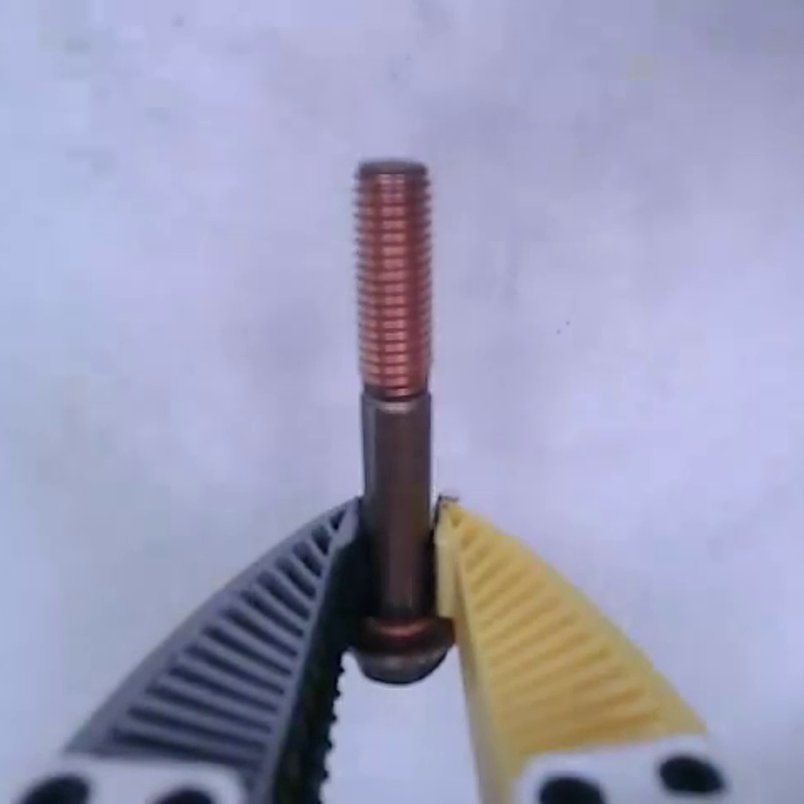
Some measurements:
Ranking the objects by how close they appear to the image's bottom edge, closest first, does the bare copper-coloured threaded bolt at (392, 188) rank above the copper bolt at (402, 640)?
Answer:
no
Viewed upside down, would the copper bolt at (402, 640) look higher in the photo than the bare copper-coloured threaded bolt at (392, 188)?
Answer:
yes
